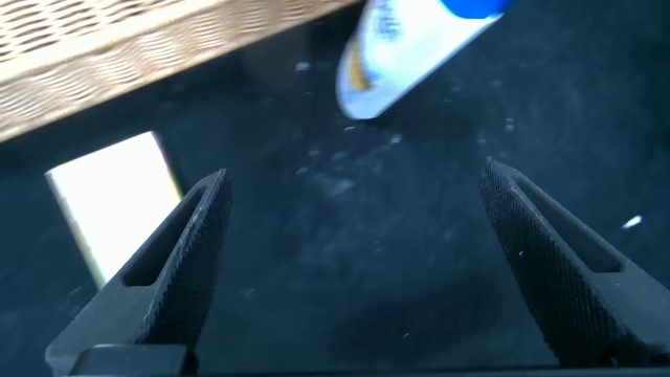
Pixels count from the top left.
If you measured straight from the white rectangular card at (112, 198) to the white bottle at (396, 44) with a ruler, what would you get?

7.6 inches.

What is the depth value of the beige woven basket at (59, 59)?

6.6 inches.

